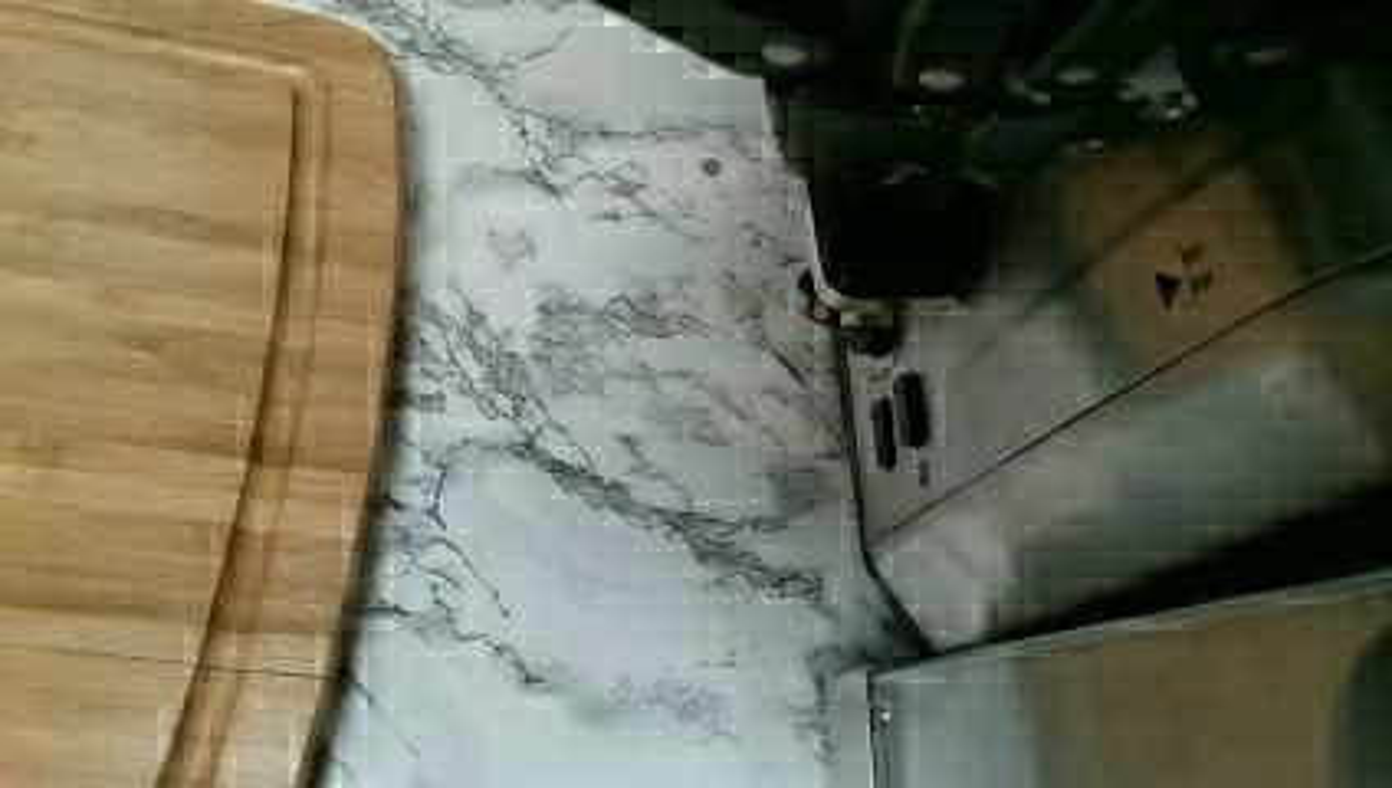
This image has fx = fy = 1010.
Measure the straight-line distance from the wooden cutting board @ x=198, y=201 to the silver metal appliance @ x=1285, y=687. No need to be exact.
24 centimeters
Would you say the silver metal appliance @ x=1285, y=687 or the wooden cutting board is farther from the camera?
The wooden cutting board
